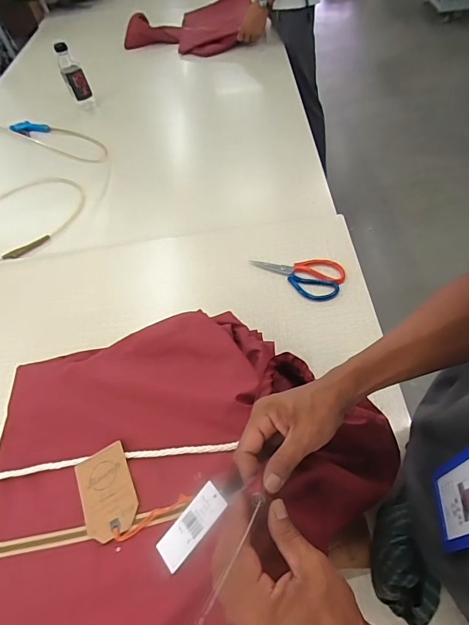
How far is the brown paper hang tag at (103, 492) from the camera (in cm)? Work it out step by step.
Endpoints: (90, 457), (113, 538)
Real span ≈ 9.5 cm
Span in the image = sqrt((113 - 90)^2 + (538 - 457)^2) = 84 px
Focal length ≈ 390 px
Depth = focal length * real span / span in the image = 390 * 9.5 / 84 = 44.1 cm
